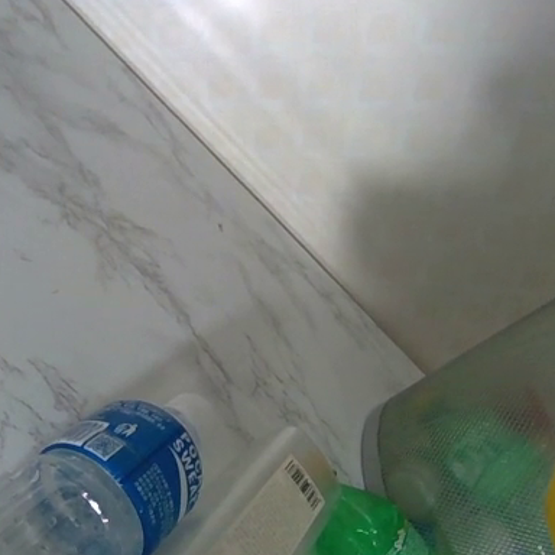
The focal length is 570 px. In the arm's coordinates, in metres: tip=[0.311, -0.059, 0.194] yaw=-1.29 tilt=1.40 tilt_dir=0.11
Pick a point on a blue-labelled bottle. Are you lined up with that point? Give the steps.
Blue-labelled bottle: pixel (122, 467)
Going straight down, the gripper lands: left of the picture
Offset right in the picture ~ 0.039 m
Offset up in the picture ~ 0.068 m
Picture right, in the arm's axes = (cos(yaw), sin(yaw)) = (cos(-1.29), sin(-1.29)) = (0.277, -0.961)
Picture up, in the arm's axes = (-sin(yaw), cos(yaw)) = (0.961, 0.277)
Move = offset right * picture right + offset up * picture up = 0.039 * (0.277, -0.961) + 0.068 * (0.961, 0.277) = (0.076, -0.019) m
New position = tip + move = (0.311, -0.059) + (0.076, -0.019) = (0.387, -0.078) m
Length of the move = sqrt(0.076**2 + (-0.019)**2) = 0.078 m
Lined up (within 0.02 m)? 0.078 >= 0.02, so no
